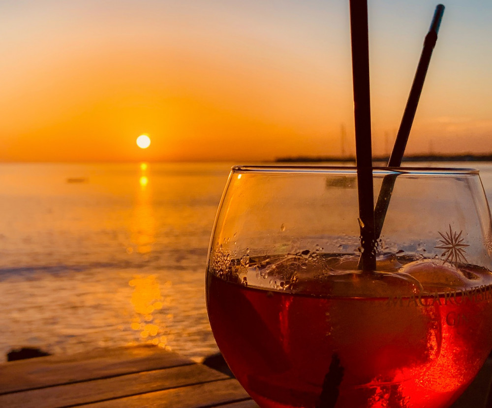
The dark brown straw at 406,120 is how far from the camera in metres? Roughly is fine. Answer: 0.34 m
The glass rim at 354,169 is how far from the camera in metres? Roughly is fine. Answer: 0.31 m
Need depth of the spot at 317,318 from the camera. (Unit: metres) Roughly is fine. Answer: 0.31 m
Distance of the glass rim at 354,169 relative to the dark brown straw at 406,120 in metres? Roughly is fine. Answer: 0.04 m
